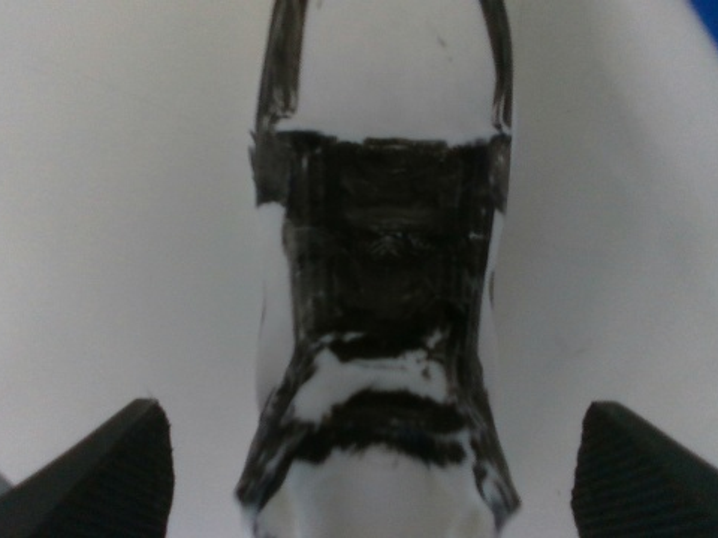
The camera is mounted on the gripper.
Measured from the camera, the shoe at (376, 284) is 4.2 inches away.
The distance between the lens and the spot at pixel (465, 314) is 4.3 inches.
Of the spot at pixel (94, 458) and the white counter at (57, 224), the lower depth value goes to the spot at pixel (94, 458).
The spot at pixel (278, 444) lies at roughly 4.0 inches from the camera.
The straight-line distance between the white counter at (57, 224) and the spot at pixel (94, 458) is 3.1 inches.
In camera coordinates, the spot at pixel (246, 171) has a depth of 6.0 inches.
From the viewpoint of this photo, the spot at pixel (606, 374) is 6.5 inches away.
